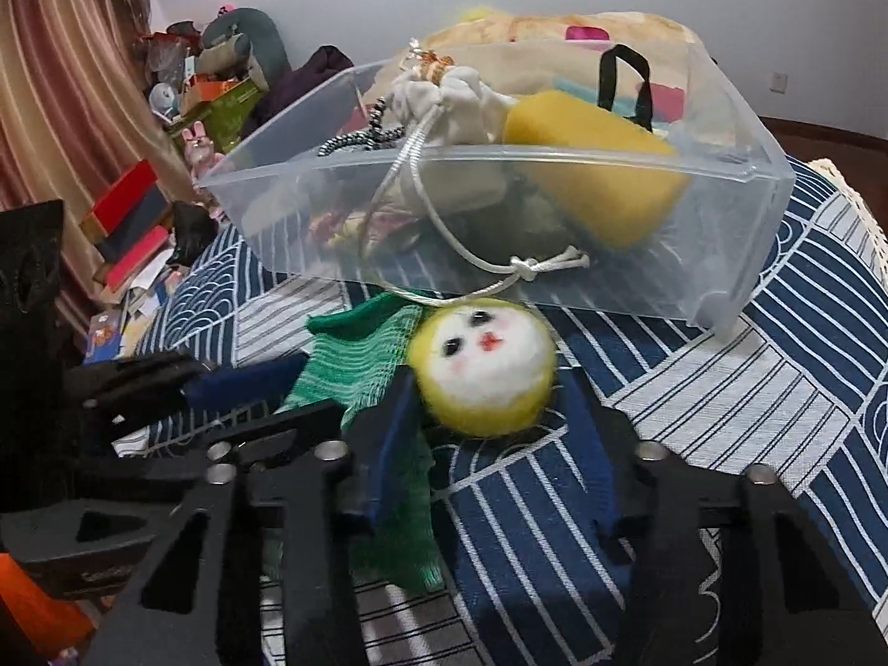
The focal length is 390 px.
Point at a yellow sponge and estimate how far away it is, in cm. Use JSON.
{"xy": [618, 204], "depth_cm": 10.4}
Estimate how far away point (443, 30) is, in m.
0.703
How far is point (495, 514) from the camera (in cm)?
10.4
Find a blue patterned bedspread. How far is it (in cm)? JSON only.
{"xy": [809, 390], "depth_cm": 10.2}
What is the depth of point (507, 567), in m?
0.092
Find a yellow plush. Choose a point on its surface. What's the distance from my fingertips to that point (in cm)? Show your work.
Where the fingertips would meet: at (490, 391), depth ≈ 12.9 cm
Yellow plush: at (483, 361), depth ≈ 10.5 cm
Ahead = object depth − fingertip depth = 10.5 − 12.9 = -2.4 cm
Right of the fingertips ≈ -0.2 cm
Down from the fingertips ≈ -1.5 cm
Distance = √(ahead² + right² + down²) = √((-2.4)² + (-0.2)² + (-1.5)²) = 2.8 cm
